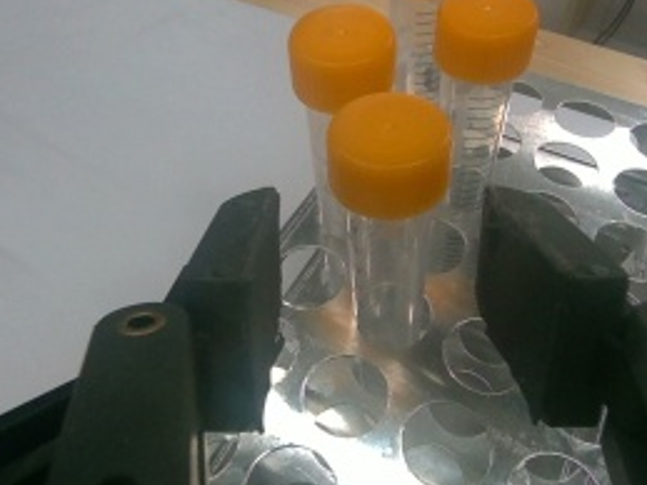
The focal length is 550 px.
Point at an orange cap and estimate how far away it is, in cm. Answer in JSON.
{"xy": [388, 131], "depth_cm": 8.7}
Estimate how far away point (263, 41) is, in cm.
33.0
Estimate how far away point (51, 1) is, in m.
0.358
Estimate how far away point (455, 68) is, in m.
0.112
